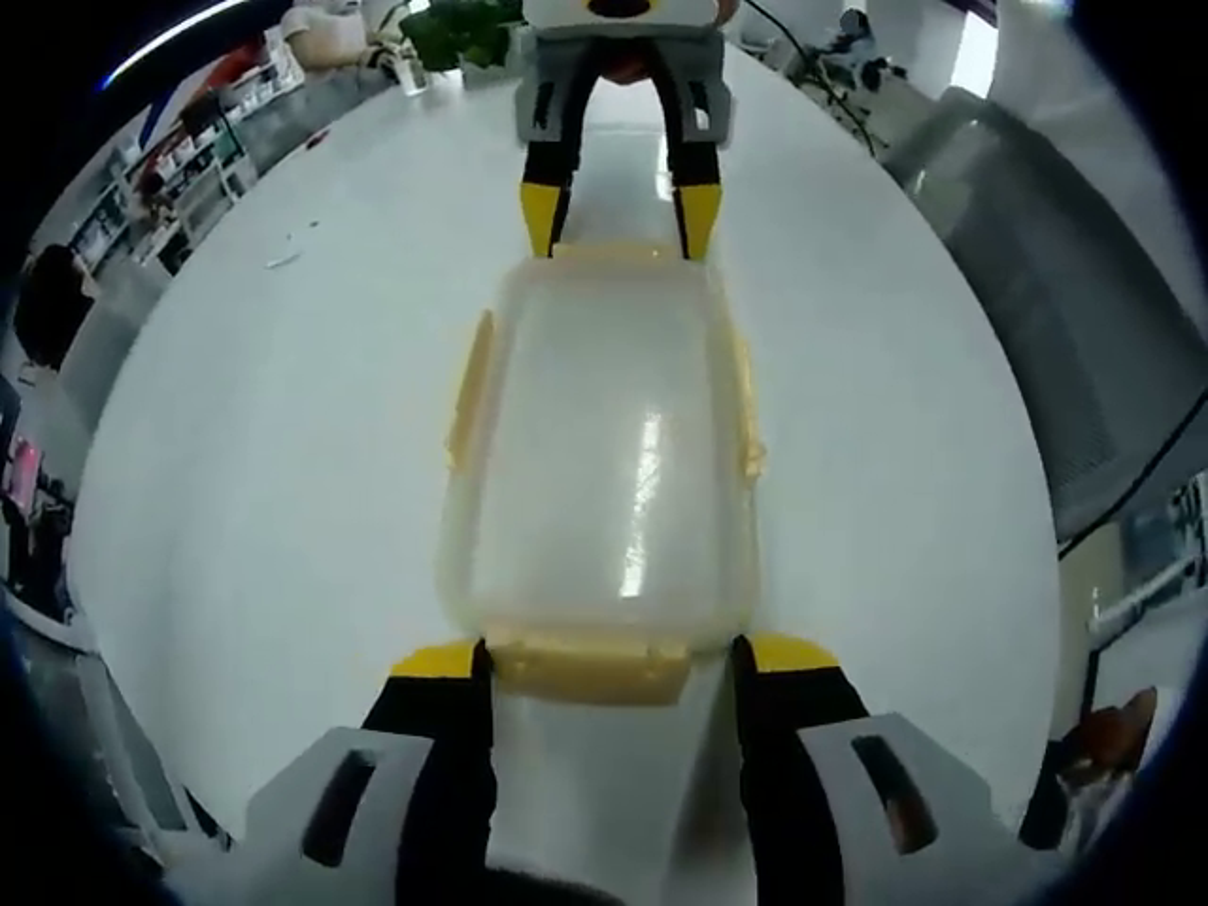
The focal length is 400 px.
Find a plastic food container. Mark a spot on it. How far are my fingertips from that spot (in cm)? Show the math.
Where the fingertips would meet: at (606, 608), depth ≈ 12.4 cm
Plastic food container: at (597, 555), depth ≈ 12.9 cm
Ahead = object depth − fingertip depth = 12.9 − 12.4 = 0.5 cm
Right of the fingertips ≈ -0.3 cm
Down from the fingertips ≈ -1.7 cm
Total distance = √(ahead² + right² + down²) = √(0.5² + (-0.3)² + (-1.7)²) = 1.8 cm
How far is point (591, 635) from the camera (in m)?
0.116
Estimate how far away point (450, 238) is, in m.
0.227
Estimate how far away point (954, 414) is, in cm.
15.8
